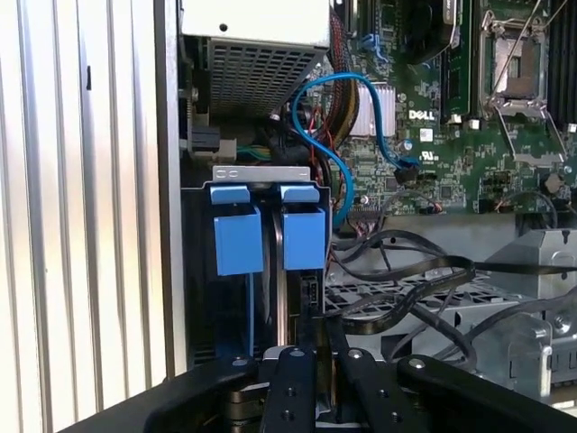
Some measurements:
Determine whether the spot at pixel <193, 28> or the spot at pixel <278, 78> is closer to the camera.
=> spot at pixel <193, 28>
Depth to the spot at pixel <375, 311>, please. Measure in centimeters. Leave out the unit.
=> 25.0
need distance the spot at pixel <193, 28> to the spot at pixel <548, 257>
Measure in centimeters. Leave out the unit.
=> 28.9
Camera distance of the spot at pixel <548, 257> (centimeters)? Leave out the unit.
=> 26.9
Tell me how far into the scene the spot at pixel <29, 320> sits, measured from the camera. Measure in centimeters. Leave out the unit.
=> 27.7
Give me the direct distance from the spot at pixel <215, 200> to the spot at pixel <278, 78>. Measure in centimeters. Leave out the unit.
=> 8.3
The spot at pixel <217, 129> from the spot at pixel <29, 320>, distance (centimeters)? Leave out the unit.
=> 23.4
